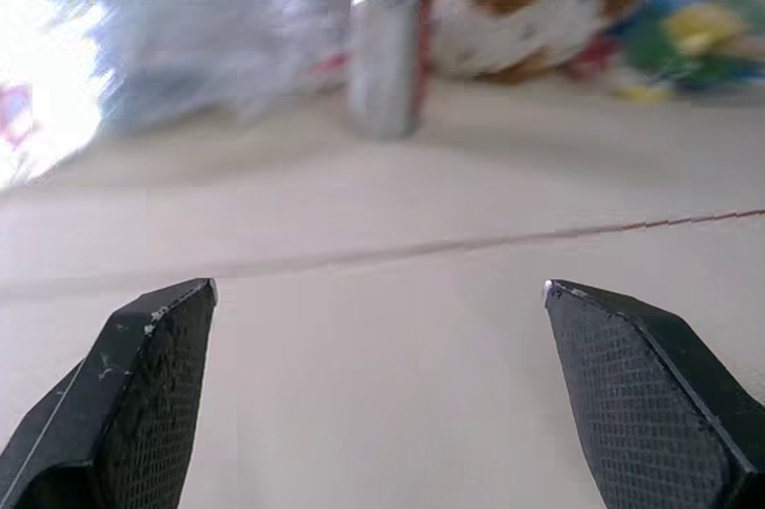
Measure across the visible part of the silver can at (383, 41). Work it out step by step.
Real size ≈ 4.5 cm
Endpoints: (351, 40), (428, 44)
Size in pixels = √((428 − 351)² + (44 − 40)²) = 77 px
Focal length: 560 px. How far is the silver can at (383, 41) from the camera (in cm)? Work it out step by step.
Depth = focal length × real size / size in pixels = 560 × 4.5 / 77 = 32.7 cm
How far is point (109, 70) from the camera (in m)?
0.334
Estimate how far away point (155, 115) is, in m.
0.317
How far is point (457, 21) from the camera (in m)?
0.378
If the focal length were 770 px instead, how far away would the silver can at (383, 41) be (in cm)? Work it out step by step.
Depth = focal length × real size / size in pixels = 770 × 4.5 / 77 = 45.0 cm
